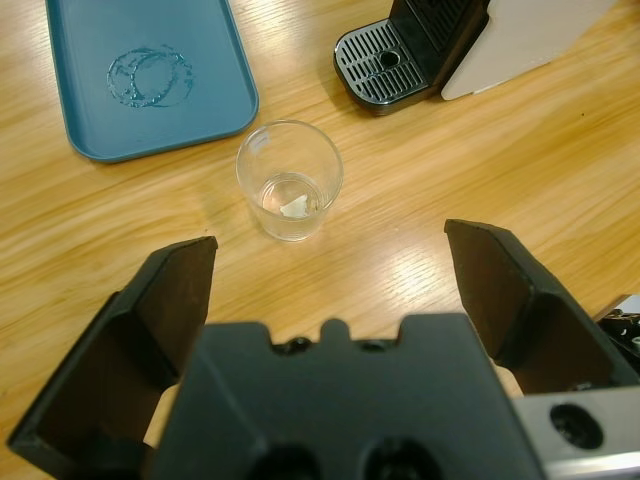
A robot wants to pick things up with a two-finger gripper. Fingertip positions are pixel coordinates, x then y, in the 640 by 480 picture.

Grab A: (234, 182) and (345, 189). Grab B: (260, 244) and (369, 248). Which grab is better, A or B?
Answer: A

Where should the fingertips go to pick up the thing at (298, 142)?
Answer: [[233, 182], [345, 188]]

